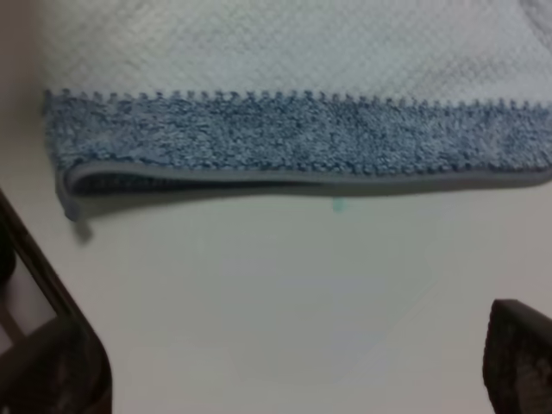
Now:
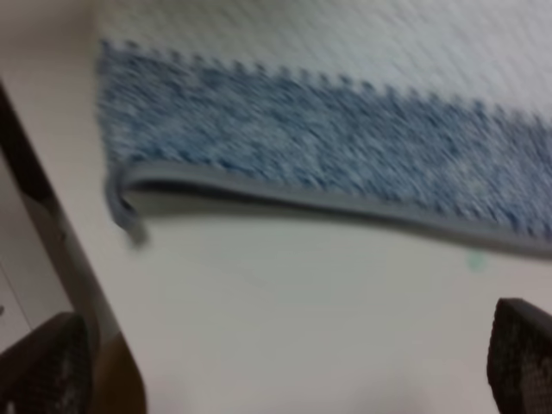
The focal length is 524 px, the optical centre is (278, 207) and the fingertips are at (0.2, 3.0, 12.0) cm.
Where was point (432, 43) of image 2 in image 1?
[269, 60]
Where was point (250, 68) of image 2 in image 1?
[152, 95]
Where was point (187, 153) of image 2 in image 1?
[115, 154]
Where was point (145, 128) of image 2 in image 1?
[82, 141]
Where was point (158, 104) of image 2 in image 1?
[89, 127]
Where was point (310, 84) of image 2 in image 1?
[196, 100]
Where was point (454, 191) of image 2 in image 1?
[309, 155]
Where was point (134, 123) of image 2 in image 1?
[73, 139]
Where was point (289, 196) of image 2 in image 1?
[192, 176]
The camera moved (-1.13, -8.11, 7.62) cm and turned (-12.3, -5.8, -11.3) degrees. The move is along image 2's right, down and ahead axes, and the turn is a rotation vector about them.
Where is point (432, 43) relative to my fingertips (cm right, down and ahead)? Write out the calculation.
Match in image 1: (269, 60)
Lens distortion: small
With the camera's turn undone = (269, 60) rotated by (12.3, 5.8, 11.3) degrees = (367, -65)
Parallax in y = -65 - 43 = -108 px
Pixels from centre = -65 - 207 = -272 px
Depth = (focal length · move down - pixels from centre · move ahead) / parallax = (524 · (-8.11) - (-272) · 7.62) / (-108) = (-4249.64 - (-2072.64)) / (-108) = -2177 / (-108) = 20.2 cm
Right of the camera = (x - centre x) · depth / focal length = (432 - 278) · 20.2 / 524 = 5.9 cm
Down from the camera = (y - centre y) · depth / focal length = (43 - 207) · 20.2 / 524 = -6.3 cm
From the fingertips = (right, down, depth) - fingertips = (5.9, -6.3, 20.2) - (0.2, 3.0, 12.0) = (5.7, -9.3, 8.2) cm
Between the fingers? no
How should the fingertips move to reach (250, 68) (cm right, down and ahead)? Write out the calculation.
Match in image 1: (152, 95)
Lens distortion: small
With the camera's turn undone = (152, 95) rotated by (12.3, 5.8, 11.3) degrees = (236, -46)
Parallax in y = -46 - 68 = -114 px
Pixels from centre = -46 - 207 = -253 px
Depth = (focal length · move down - pixels from centre · move ahead) / parallax = (524 · (-8.11) - (-253) · 7.62) / (-114) = (-4249.64 - (-1927.86)) / (-114) = -2321.78 / (-114) = 20.4 cm
Right of the camera = (x - centre x) · depth / focal length = (250 - 278) · 20.4 / 524 = -1.1 cm
Down from the camera = (y - centre y) · depth / focal length = (68 - 207) · 20.4 / 524 = -5.4 cm
From the fingertips = (right, down, depth) - fingertips = (-1.1, -5.4, 20.4) - (0.2, 3.0, 12.0) = (-1.3, -8.4, 8.4) cm
Between the fingers? no
